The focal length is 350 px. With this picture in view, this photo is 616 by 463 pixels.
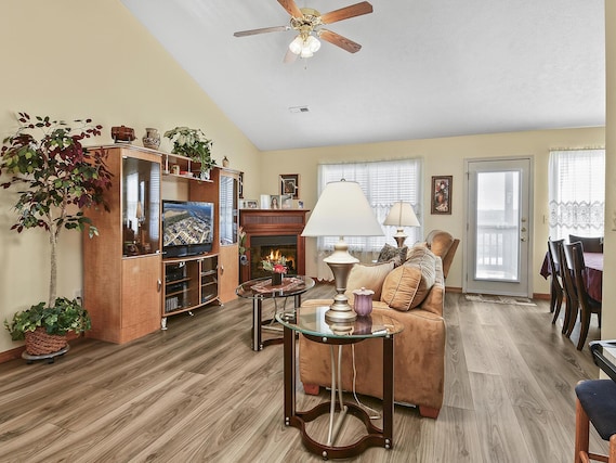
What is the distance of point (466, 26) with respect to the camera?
3.44 m

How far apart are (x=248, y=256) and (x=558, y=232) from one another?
457cm

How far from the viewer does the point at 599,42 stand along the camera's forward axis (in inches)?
137

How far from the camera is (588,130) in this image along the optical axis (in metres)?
4.84

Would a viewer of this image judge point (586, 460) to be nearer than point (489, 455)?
Yes

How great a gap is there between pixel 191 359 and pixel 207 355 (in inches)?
5.8

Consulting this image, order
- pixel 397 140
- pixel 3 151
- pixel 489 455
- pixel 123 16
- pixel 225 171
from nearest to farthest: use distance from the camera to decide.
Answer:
pixel 489 455, pixel 3 151, pixel 123 16, pixel 225 171, pixel 397 140

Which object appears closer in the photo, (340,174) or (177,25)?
(177,25)

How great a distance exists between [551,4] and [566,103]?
1738mm

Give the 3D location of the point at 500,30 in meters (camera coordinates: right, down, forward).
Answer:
(1.87, -1.95, 3.44)

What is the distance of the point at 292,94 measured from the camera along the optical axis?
490 cm

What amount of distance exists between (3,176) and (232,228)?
2.56m

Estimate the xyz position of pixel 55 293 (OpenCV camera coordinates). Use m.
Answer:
(-2.23, 0.54, 3.06)

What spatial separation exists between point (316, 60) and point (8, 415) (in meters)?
4.26

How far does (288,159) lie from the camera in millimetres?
6487

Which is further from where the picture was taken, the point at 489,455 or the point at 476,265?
the point at 476,265

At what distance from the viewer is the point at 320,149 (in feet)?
20.6

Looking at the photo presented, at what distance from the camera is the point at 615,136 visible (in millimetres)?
1898

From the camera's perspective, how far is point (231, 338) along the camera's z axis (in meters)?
3.41

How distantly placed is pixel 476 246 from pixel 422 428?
402cm

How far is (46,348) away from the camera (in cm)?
278

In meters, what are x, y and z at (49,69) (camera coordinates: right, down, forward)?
(-2.31, -1.44, 3.10)

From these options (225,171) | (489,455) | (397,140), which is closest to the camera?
(489,455)
